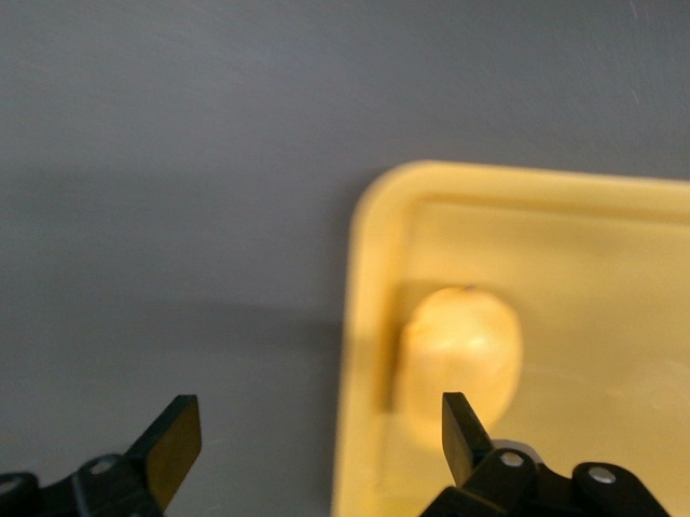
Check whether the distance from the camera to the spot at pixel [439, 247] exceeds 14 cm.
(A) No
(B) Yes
(B)

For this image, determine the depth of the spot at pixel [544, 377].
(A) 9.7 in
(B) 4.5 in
(A)

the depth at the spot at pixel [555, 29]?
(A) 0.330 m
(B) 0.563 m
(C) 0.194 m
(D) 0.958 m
(C)

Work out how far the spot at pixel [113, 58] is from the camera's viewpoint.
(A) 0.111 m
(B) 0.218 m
(B)

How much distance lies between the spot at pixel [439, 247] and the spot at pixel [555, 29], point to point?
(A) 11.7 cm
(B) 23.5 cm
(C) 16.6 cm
(A)

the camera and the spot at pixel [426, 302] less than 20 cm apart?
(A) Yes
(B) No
(B)

